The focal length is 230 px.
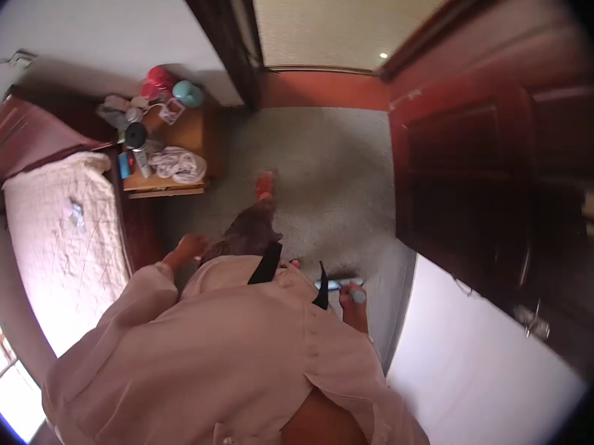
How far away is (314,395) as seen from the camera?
0.535ft

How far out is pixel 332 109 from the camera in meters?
1.182

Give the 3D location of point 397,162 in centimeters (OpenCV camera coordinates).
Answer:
(59.6, -34.6, 122.9)

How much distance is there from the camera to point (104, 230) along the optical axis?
0.776 m

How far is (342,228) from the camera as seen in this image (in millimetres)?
1342

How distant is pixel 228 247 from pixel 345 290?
351 mm

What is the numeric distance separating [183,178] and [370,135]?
3.407 feet

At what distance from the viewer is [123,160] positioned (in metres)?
0.730

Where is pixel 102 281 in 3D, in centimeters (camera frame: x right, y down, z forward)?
(-99.0, 32.5, 83.0)

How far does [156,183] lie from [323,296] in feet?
2.544

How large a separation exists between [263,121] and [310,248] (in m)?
0.783

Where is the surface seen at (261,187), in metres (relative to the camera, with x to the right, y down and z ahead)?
(-0.193, -0.189, 1.236)

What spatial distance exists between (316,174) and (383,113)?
57.3 centimetres

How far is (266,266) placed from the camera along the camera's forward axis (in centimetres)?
38.3

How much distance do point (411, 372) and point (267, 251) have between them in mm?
1625

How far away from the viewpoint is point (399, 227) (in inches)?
51.78

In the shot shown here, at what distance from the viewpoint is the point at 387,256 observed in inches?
55.18

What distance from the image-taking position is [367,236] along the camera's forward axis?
1.361m
